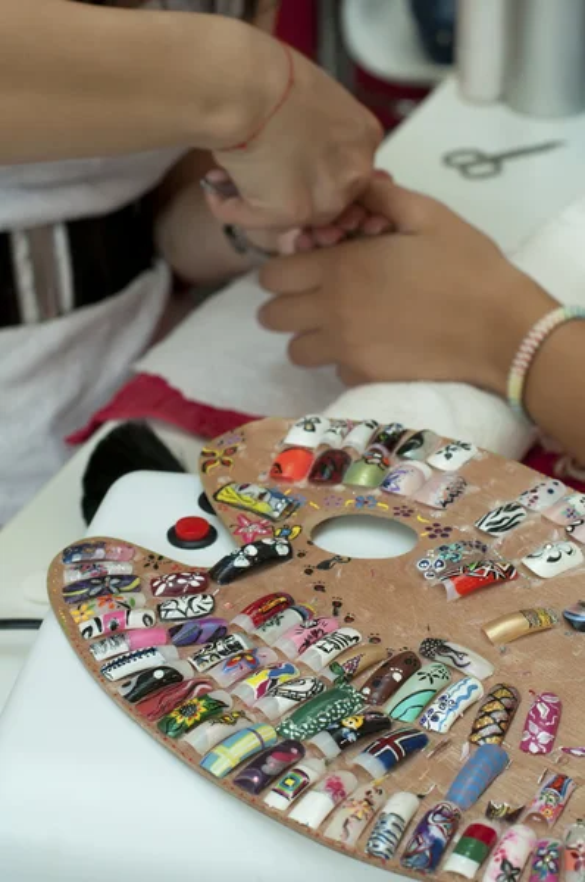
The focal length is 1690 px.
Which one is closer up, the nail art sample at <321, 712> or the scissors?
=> the nail art sample
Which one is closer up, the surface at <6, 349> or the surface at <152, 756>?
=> the surface at <152, 756>
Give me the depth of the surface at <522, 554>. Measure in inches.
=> 26.3 inches
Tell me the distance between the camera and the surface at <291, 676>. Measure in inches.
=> 24.7 inches
